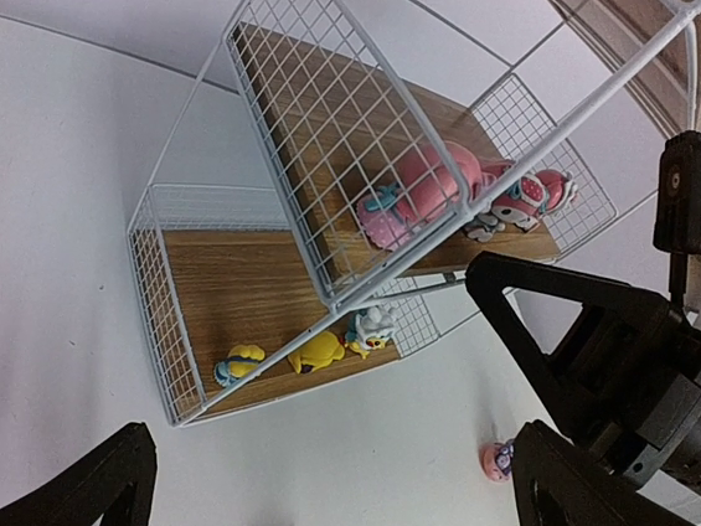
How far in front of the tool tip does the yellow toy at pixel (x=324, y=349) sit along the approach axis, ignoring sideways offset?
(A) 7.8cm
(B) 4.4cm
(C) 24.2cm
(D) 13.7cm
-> (C)
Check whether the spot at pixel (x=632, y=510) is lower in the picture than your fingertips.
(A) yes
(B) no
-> (A)
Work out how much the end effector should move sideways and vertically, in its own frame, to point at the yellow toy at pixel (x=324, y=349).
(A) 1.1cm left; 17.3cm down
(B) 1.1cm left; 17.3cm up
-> (A)
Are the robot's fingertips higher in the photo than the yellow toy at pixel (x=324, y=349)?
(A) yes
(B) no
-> (B)
